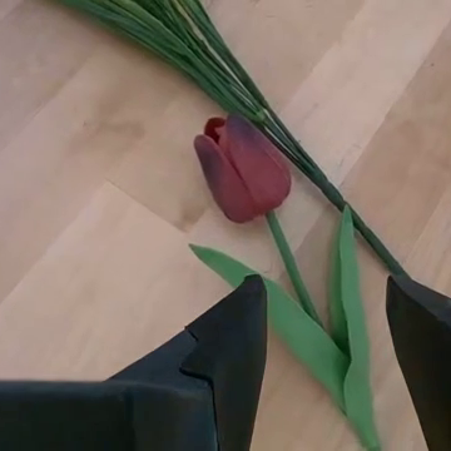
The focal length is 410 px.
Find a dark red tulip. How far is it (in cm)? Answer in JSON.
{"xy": [243, 168], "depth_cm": 16.5}
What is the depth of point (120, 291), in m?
0.18
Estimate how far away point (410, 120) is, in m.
0.22
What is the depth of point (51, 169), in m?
0.19
